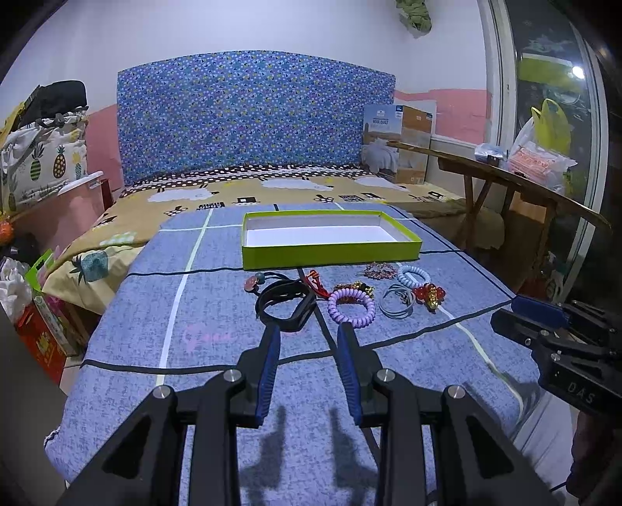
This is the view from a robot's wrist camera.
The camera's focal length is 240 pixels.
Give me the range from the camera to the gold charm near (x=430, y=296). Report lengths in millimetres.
260
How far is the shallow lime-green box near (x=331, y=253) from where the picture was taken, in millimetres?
331
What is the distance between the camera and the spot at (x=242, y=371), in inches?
3.2
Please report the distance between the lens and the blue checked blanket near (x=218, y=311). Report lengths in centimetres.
24.3
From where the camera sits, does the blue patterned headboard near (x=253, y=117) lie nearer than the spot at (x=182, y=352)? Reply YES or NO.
NO
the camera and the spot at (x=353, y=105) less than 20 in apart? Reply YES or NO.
NO
